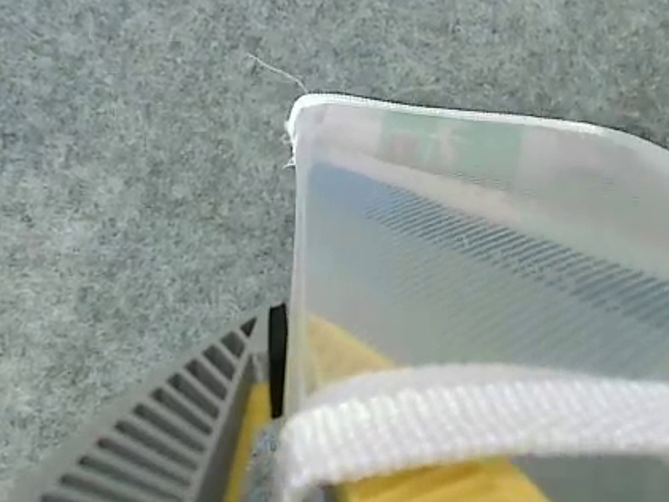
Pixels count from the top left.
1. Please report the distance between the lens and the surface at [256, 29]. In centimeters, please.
26.7 centimeters
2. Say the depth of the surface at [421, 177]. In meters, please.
0.276 meters
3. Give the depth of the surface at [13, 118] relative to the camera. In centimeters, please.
25.8 centimeters
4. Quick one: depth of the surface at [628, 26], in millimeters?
288 millimeters
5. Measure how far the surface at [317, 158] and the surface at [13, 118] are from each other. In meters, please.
0.111 meters
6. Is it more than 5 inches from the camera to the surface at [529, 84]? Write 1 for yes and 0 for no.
1
